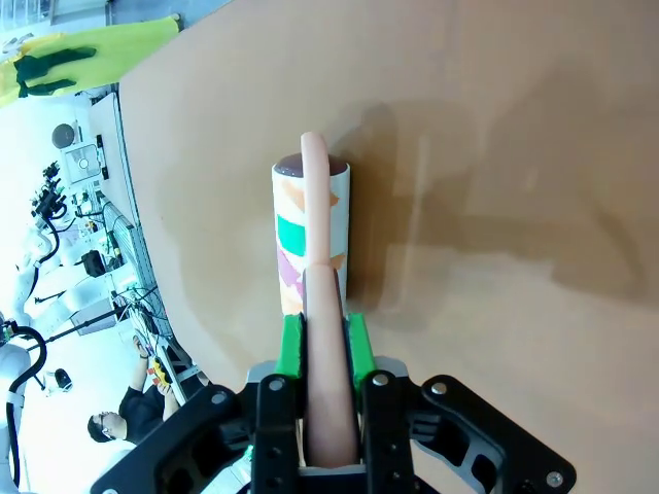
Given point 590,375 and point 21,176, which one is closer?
point 590,375

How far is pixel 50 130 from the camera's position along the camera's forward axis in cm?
352.6

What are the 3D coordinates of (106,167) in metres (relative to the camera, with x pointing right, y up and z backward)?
(-1.262, 0.490, -1.811)

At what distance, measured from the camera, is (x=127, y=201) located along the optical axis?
1541 mm

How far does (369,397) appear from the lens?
13.0 cm

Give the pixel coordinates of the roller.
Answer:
[292,232]

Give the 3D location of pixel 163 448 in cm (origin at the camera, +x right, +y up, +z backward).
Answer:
(-5.6, -6.5, -10.5)

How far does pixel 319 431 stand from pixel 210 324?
45.9 centimetres

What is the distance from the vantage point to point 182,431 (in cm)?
11.3

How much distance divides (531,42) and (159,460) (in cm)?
20.3

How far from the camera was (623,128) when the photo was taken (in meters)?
0.100

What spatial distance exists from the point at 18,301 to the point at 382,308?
1875 mm

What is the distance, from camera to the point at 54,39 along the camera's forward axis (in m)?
1.686

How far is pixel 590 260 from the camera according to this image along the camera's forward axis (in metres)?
0.126

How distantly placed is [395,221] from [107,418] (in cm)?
261.6

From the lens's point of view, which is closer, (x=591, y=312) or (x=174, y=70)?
(x=591, y=312)

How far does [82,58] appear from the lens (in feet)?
5.884

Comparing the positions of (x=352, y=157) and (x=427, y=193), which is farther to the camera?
(x=352, y=157)
